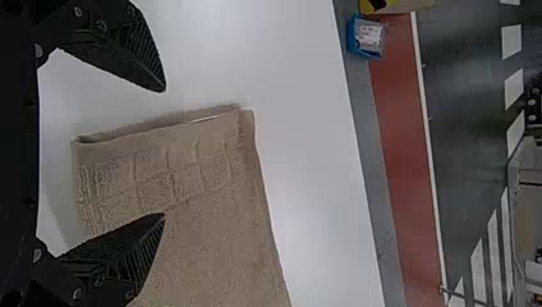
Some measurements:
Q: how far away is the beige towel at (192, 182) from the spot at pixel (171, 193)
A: Approximately 0.8 in.
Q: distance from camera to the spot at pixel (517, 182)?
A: Around 207.4 in.
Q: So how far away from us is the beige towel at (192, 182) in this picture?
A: Depth: 10.3 in.
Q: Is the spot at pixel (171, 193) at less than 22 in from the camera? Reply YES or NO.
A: YES
